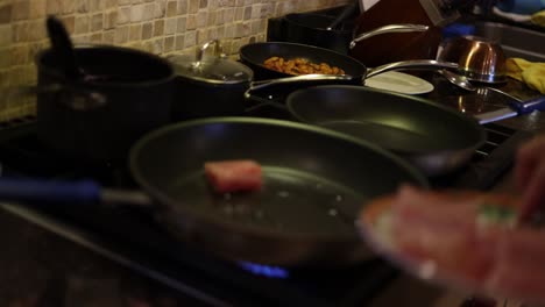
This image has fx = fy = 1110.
Q1. Quick check: how far is the stainless steel bowl at pixel (476, 58) from the orange cooked dish at pixel (301, 66)?
[A] 0.6m
[B] 0.3m
[C] 1.2m
A1. A

Q2. Which has more distance from the camera: the orange cooked dish at pixel (301, 66) or the stainless steel bowl at pixel (476, 58)?
[A] the orange cooked dish
[B] the stainless steel bowl
A2. B

Q3. Judging by the image, how wide do you think the metal pot at pixel (101, 102) is?
[A] 0.1m
[B] 0.2m
A3. B

